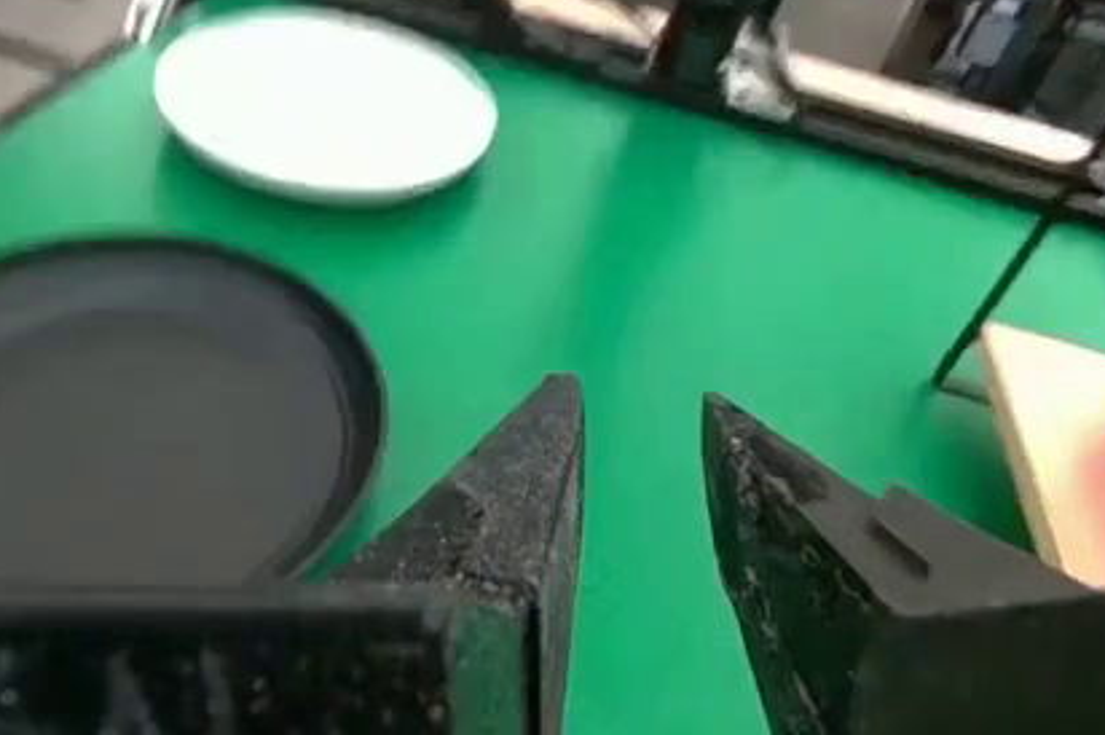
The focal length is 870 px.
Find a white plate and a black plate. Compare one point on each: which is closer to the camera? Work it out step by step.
White plate: at (312, 100), depth ≈ 53.2 cm
Black plate: at (97, 422), depth ≈ 32.0 cm
Depths: 32.0 < 53.2
Answer: black plate
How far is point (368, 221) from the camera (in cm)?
45.6
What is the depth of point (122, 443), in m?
0.32
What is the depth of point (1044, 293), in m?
0.55
